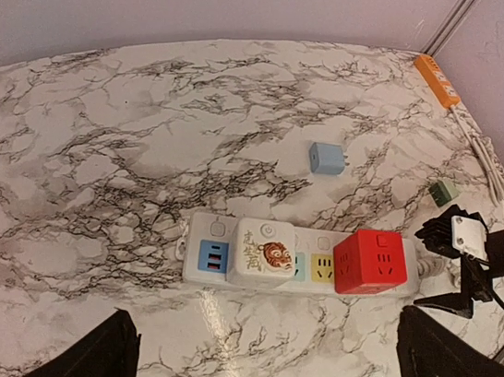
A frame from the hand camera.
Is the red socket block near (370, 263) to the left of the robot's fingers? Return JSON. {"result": false}
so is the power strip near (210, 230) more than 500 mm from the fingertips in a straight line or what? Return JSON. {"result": false}
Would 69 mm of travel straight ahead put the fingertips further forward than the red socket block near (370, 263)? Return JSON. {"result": false}
